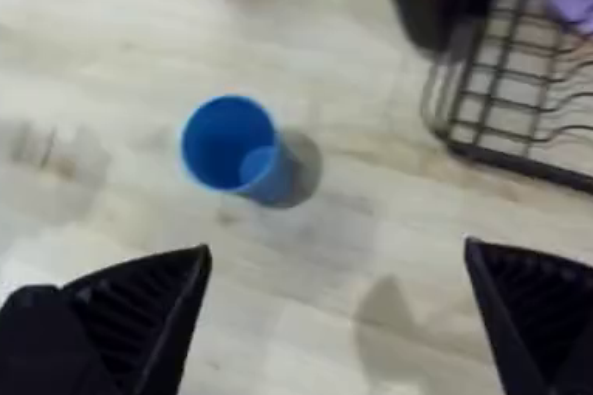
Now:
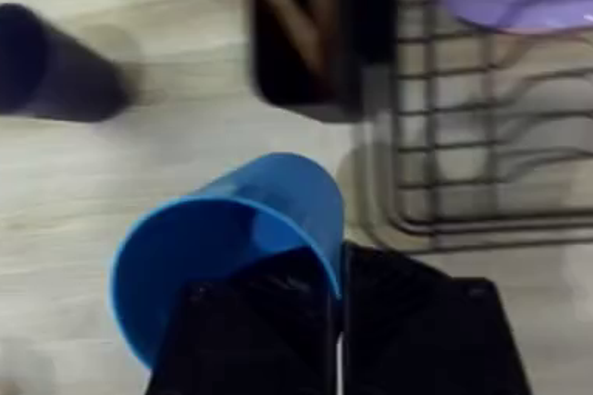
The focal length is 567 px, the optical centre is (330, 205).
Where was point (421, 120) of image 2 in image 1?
[490, 73]
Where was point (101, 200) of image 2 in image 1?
[205, 49]
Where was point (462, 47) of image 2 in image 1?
[540, 30]
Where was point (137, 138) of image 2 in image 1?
[254, 12]
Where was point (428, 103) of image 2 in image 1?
[499, 62]
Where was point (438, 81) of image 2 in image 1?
[514, 48]
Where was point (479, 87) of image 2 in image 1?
[543, 64]
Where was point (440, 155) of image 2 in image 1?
[494, 106]
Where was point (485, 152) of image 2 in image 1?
[531, 116]
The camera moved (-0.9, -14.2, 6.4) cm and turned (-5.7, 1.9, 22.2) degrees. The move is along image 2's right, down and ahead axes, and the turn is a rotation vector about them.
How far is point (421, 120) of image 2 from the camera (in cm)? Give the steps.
Same point in image 1: (490, 73)
Lens distortion: small
With the camera's turn undone = (490, 73) rotated by (5.7, -1.9, -22.2) degrees = (401, -35)
Shift in y = -35 - 120 = -155 px
Pixels from centre = -35 - 205 = -240 px
Depth = (focal length * move down - pixels from centre * move ahead) / shift = (567 * (-14.2) - (-240) * 6.4) / (-155) = (-8051.4 - (-1536)) / (-155) = -6515.4 / (-155) = 42.0 cm
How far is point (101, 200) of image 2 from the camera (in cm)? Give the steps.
Same point in image 1: (205, 49)
Lens distortion: small
With the camera's turn undone = (205, 49) rotated by (5.7, -1.9, -22.2) degrees = (119, 52)
Shift in y = 52 - 200 = -148 px
Pixels from centre = 52 - 205 = -153 px
Depth = (focal length * move down - pixels from centre * move ahead) / shift = (567 * (-14.2) - (-153) * 6.4) / (-148) = (-8051.4 - (-979.2)) / (-148) = -7072.2 / (-148) = 47.8 cm
